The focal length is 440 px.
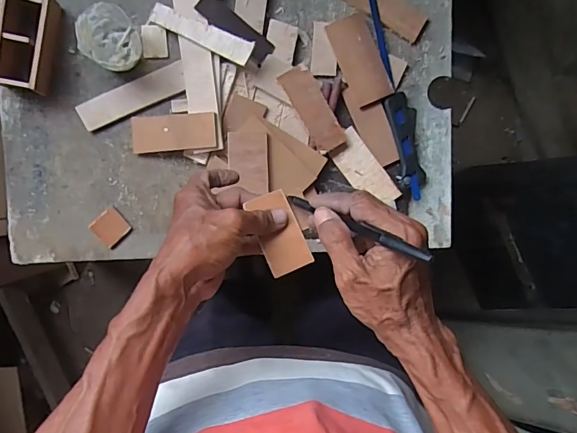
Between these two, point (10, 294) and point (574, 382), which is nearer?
point (574, 382)

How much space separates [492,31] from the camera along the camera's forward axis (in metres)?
1.087

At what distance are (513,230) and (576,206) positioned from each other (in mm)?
204

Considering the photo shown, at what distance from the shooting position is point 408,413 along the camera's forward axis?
1.289ft

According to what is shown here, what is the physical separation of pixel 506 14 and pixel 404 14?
0.607 metres

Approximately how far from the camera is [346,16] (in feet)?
1.855

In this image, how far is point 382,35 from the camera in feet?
1.847

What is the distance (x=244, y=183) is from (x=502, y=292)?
77.1cm

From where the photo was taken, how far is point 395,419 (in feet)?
1.260

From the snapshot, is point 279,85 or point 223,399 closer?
point 223,399

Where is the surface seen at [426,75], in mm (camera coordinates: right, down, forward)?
(181, -185, 579)

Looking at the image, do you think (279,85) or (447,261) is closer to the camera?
(279,85)

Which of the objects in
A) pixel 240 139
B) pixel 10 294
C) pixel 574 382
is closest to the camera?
pixel 240 139

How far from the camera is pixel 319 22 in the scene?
56.4cm

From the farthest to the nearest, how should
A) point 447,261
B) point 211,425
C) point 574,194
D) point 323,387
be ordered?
point 447,261, point 574,194, point 323,387, point 211,425

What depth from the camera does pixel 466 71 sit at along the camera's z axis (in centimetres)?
110.3

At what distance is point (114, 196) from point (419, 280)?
40.7cm

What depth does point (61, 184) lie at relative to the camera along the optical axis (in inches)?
22.06

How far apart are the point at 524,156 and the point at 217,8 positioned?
929 millimetres

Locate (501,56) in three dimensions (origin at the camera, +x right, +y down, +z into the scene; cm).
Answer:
(53.1, -39.9, 110.2)

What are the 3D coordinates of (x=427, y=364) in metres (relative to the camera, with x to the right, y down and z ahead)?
(0.099, 0.106, 0.315)

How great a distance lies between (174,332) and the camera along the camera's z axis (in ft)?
1.070

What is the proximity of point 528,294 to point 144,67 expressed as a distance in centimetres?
85.7
